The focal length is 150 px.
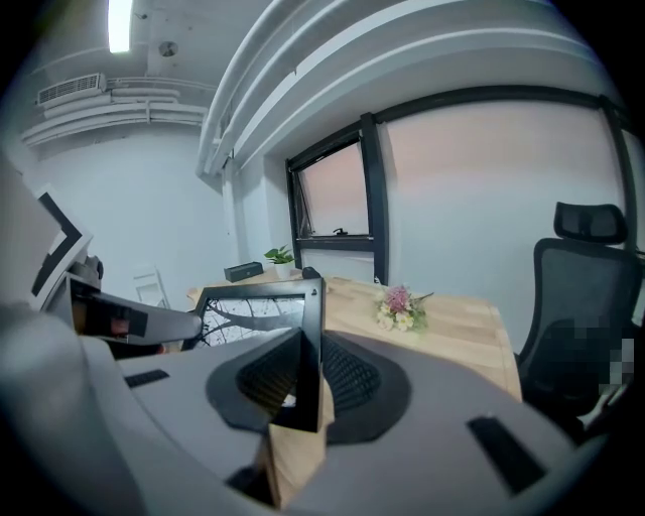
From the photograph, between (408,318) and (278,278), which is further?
(278,278)

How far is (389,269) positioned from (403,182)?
1.907ft

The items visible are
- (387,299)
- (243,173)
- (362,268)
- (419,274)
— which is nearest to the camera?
(387,299)

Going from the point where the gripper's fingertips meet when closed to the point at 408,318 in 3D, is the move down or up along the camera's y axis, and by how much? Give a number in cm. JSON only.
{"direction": "down", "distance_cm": 10.9}

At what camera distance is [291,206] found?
1488 millimetres

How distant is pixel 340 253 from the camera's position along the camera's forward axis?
126.4cm

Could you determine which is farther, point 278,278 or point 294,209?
point 294,209

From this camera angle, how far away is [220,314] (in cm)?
13.9

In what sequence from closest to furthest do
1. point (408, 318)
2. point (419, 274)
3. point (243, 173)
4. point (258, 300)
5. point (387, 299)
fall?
1. point (258, 300)
2. point (408, 318)
3. point (387, 299)
4. point (419, 274)
5. point (243, 173)

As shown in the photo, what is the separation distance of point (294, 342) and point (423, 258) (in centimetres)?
100.0

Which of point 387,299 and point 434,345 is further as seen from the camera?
point 387,299

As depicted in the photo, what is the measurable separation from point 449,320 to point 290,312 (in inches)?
18.98

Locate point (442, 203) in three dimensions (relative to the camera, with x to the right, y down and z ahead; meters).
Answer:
(0.707, -0.311, 0.687)

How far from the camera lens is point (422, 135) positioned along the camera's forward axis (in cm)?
65.1

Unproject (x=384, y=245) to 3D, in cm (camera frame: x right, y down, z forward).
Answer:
(42.2, -8.1, 90.7)

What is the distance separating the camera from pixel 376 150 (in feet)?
2.65

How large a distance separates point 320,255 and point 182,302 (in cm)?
195.6

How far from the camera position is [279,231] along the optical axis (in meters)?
1.45

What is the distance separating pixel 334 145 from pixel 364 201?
19.46 inches

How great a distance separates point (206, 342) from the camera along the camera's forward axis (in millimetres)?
117

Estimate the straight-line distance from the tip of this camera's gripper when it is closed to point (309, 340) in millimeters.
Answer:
10

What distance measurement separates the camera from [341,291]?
2.162 ft

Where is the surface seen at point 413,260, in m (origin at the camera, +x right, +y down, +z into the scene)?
(0.619, 0.014, 0.882)

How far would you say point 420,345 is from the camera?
0.29m

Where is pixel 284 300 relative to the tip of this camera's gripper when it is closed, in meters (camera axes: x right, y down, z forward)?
(-0.021, -0.017, 0.020)

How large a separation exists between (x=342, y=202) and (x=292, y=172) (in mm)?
630

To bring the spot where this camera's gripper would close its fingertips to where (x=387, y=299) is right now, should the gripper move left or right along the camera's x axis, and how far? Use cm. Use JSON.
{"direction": "right", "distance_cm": 20.7}
